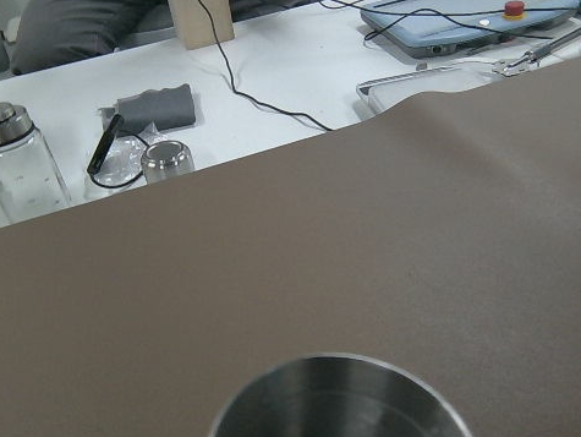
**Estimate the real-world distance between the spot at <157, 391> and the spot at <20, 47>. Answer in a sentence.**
The distance separating the spot at <157, 391> and the spot at <20, 47> is roughly 101.1 centimetres.

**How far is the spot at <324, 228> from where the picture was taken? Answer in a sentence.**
Along the camera's viewing axis, the spot at <324, 228> is 40.4 centimetres out.

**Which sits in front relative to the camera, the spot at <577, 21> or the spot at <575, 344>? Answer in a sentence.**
Of the two, the spot at <577, 21> and the spot at <575, 344>, the one nearest the camera is the spot at <575, 344>.

